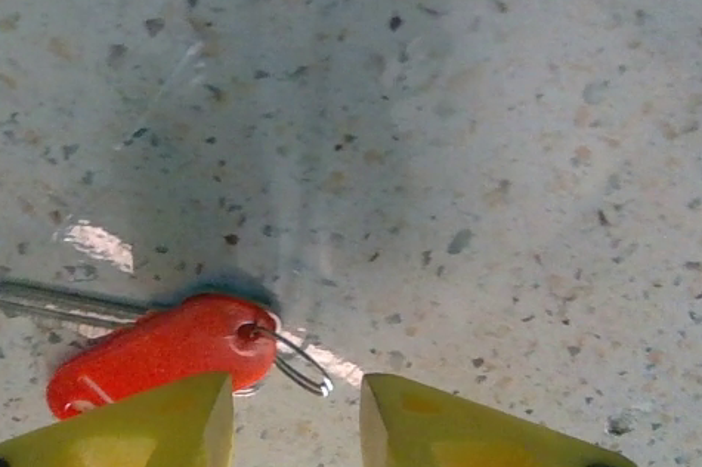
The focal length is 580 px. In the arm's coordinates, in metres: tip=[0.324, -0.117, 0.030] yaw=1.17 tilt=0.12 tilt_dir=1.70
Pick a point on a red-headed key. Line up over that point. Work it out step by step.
Red-headed key: pixel (161, 352)
Spot straight below the gripper: (287, 331)
Offset right in the picture ~ -0.023 m
Offset up in the picture ~ -0.001 m
Picture right, in the arm's axes = (cos(yaw), sin(yaw)) = (cos(1.17), sin(1.17)) = (0.390, 0.921)
Picture up, in the arm's axes = (-sin(yaw), cos(yaw)) = (-0.921, 0.390)
Move = offset right * picture right + offset up * picture up = -0.023 * (0.390, 0.921) + (-0.001) * (-0.921, 0.390) = (-0.008, -0.022) m
Goal = tip + move = (0.324, -0.117) + (-0.008, -0.022) = (0.316, -0.139) m
Distance to move = sqrt((-0.008)**2 + (-0.022)**2) = 0.023 m
Lined up before moving (within 0.02 m)? 0.023 >= 0.02, so no
